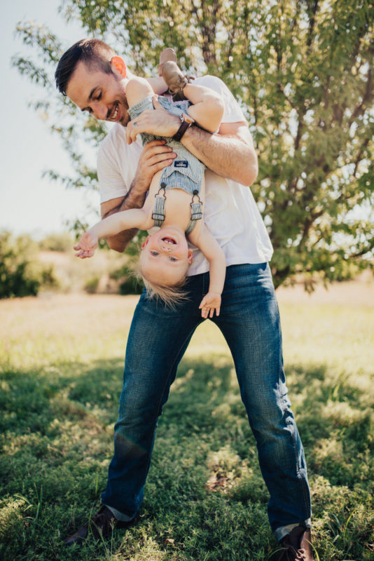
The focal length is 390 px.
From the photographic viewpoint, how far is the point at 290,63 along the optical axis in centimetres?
302

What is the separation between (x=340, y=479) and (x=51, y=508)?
173 cm

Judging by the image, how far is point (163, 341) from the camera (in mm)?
1829

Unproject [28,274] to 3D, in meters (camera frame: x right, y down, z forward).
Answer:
(-8.16, -0.31, 19.91)

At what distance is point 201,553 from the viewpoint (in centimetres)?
183

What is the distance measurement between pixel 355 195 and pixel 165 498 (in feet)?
9.82

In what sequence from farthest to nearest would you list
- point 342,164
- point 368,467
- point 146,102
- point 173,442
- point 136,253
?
point 136,253
point 342,164
point 173,442
point 368,467
point 146,102

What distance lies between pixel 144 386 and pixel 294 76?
2.73 meters

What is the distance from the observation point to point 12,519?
1967 millimetres

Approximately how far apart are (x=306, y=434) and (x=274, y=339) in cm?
165

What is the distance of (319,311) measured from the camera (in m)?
10.8

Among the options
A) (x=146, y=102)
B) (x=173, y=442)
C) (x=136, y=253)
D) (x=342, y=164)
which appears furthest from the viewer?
(x=136, y=253)

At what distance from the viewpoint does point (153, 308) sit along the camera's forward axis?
1.87 meters

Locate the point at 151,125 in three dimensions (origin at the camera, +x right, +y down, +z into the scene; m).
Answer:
(-0.15, -0.67, 1.67)

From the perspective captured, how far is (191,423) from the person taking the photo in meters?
3.28

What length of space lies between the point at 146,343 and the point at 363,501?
1.54m

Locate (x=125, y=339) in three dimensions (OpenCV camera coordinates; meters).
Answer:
(-1.15, 1.11, 7.25)

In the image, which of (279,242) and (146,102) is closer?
(146,102)

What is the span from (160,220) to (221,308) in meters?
0.50

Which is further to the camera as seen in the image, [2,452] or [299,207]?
[299,207]

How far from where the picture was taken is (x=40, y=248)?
2527cm

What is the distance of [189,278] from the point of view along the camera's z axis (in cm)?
188

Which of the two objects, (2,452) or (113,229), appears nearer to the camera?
(113,229)
